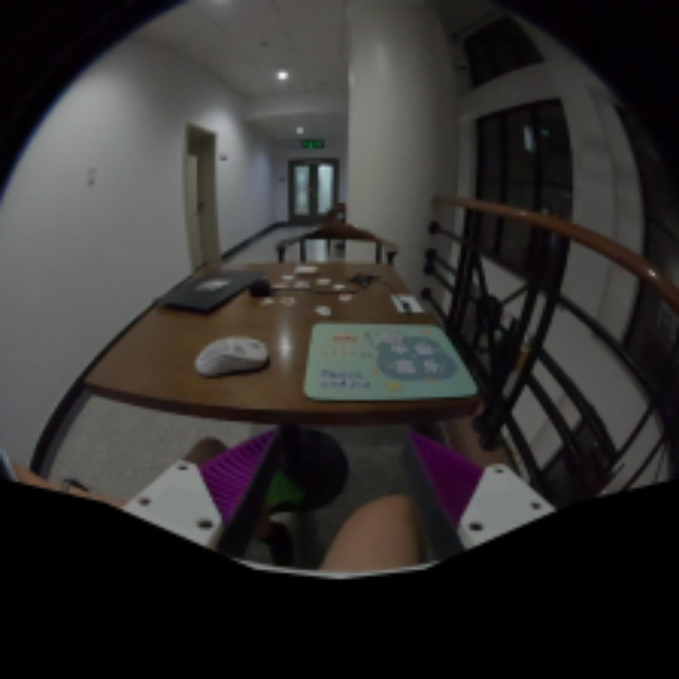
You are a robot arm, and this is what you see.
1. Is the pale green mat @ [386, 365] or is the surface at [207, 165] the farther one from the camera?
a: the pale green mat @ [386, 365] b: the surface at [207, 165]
b
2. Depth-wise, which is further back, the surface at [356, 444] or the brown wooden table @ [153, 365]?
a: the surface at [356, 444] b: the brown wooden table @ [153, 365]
a
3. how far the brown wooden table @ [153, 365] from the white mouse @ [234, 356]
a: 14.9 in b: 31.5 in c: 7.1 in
c
